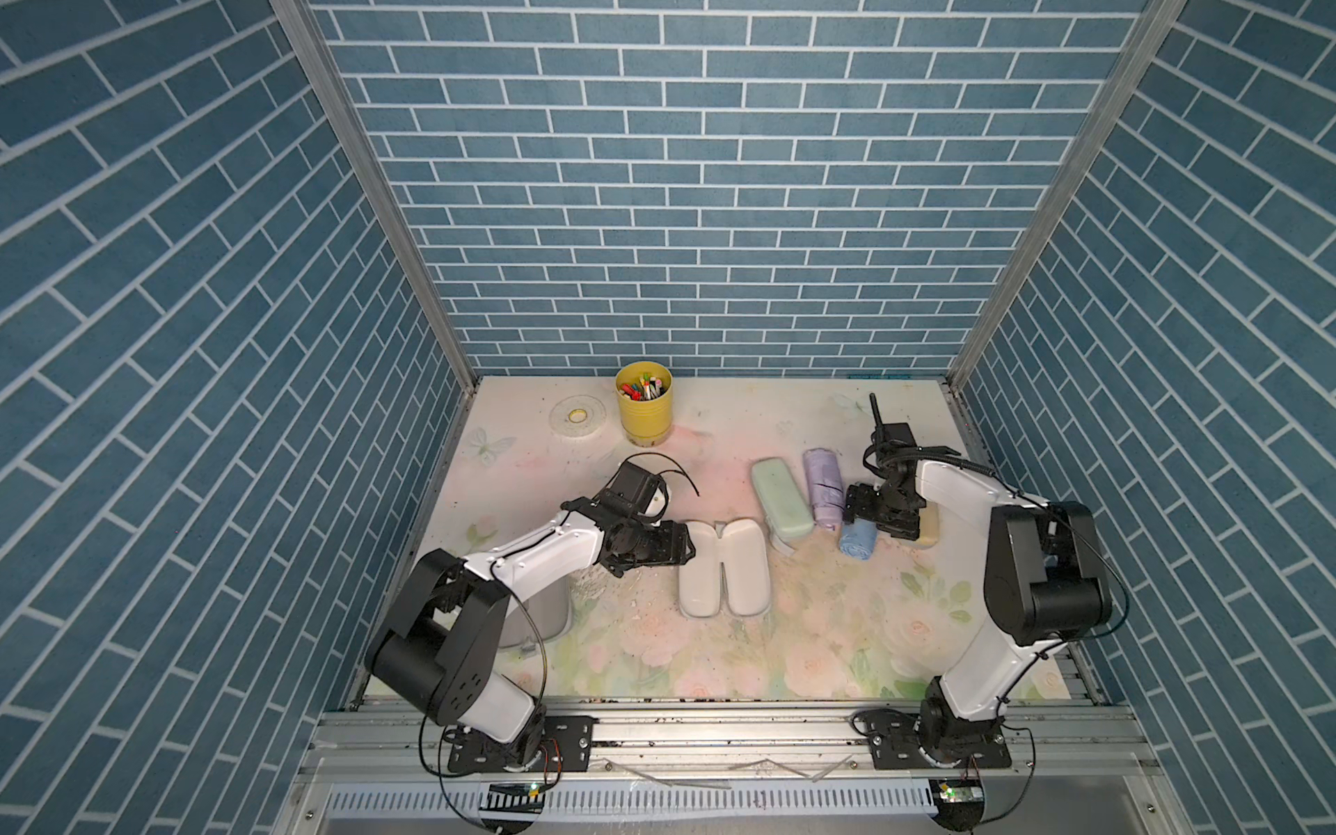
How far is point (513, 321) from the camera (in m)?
1.140
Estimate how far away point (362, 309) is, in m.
0.876
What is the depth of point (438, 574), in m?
0.464
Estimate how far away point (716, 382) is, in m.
1.232
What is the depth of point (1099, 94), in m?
0.803
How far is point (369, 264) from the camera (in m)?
0.899
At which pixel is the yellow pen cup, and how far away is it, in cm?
(645, 387), 101.5 cm
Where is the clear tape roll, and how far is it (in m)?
(579, 415), 1.158 m
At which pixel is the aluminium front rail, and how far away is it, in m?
(642, 743), 0.766 m
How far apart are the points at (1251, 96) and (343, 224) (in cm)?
125.7
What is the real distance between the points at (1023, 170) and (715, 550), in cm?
86.5
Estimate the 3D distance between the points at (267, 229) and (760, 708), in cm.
96.8
